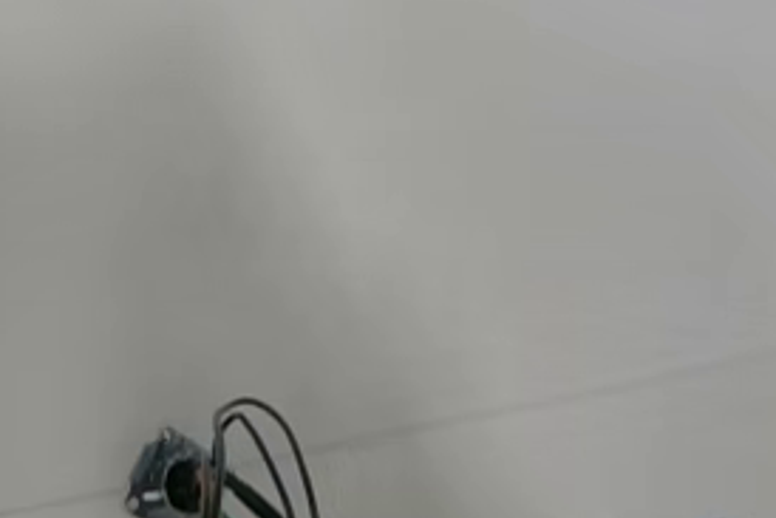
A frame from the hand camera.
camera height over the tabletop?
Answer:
388 mm
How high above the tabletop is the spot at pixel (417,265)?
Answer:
0 mm
